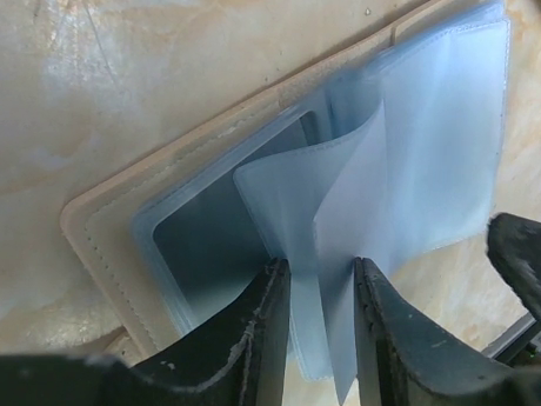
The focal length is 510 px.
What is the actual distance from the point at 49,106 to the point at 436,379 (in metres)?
0.08

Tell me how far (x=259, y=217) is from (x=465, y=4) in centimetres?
10.5

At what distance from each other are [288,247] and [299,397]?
0.325ft

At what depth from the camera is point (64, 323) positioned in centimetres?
12.0

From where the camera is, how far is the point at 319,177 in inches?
5.50

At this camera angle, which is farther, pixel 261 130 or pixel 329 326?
pixel 329 326

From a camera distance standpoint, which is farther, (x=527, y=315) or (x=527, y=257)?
(x=527, y=315)

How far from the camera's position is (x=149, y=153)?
0.12m

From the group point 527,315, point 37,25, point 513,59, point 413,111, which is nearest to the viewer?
point 37,25

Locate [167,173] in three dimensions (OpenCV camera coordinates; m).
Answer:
(-0.023, -0.007, 0.119)

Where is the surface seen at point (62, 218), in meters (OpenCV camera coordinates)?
(-0.042, 0.003, 0.108)

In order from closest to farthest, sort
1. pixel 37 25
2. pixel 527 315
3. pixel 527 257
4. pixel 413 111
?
pixel 37 25 → pixel 527 257 → pixel 413 111 → pixel 527 315

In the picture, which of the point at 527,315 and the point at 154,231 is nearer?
the point at 154,231

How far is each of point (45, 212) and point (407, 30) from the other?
0.11 m

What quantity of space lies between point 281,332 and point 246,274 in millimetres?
22

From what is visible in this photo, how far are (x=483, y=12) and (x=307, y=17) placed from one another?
7.3cm

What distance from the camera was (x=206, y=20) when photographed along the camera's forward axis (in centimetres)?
10.9

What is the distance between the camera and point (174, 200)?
0.12 m

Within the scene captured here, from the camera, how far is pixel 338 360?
0.564 ft

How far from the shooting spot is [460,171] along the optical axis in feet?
0.61

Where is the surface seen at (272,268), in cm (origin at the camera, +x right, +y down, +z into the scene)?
(0.1, 1.7, 13.1)

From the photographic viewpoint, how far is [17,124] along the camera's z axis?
9.4 cm

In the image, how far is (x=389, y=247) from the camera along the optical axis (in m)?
0.18
